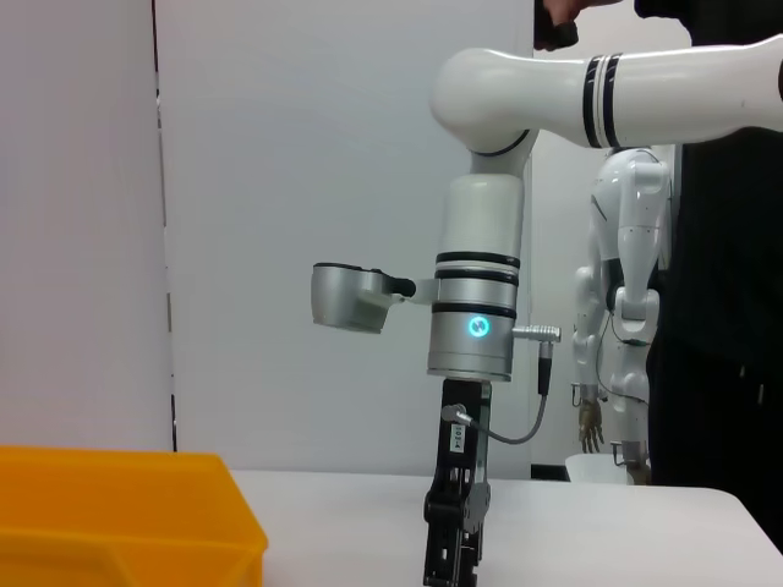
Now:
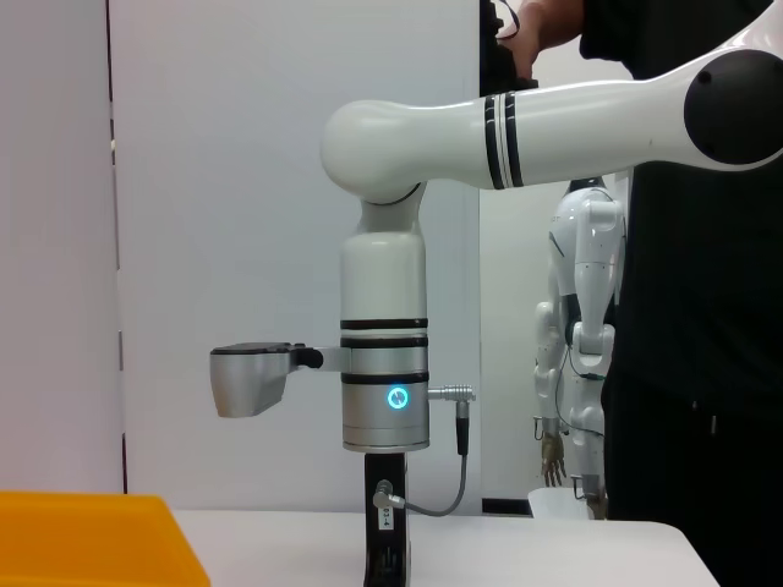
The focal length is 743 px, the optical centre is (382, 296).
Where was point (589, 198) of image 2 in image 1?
[634, 160]
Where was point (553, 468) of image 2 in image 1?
[591, 435]
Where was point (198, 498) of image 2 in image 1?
[246, 458]
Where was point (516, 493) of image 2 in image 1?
[554, 459]
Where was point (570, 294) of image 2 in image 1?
[613, 258]
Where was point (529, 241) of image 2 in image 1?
[569, 205]
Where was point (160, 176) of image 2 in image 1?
[206, 136]
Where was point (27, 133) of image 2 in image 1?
[75, 91]
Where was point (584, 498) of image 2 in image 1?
[624, 464]
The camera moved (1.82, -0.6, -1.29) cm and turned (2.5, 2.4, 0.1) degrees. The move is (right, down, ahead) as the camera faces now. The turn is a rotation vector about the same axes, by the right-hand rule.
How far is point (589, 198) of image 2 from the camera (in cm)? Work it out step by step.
Same point in image 1: (634, 160)
Lens distortion: small
With the camera's turn undone = (634, 160) rotated by (-2.5, -2.4, -0.1) degrees = (598, 194)
Parallax in x = 598 - 589 = 9 px, too small to triangulate
Depth ≈ 191.1 cm
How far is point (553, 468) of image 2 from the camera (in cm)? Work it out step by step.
Same point in image 1: (591, 435)
Lens distortion: small
With the camera's turn undone = (591, 435) rotated by (-2.5, -2.4, -0.1) degrees = (560, 467)
Parallax in x = 560 - 553 = 7 px, too small to triangulate
Depth ≈ 242.8 cm
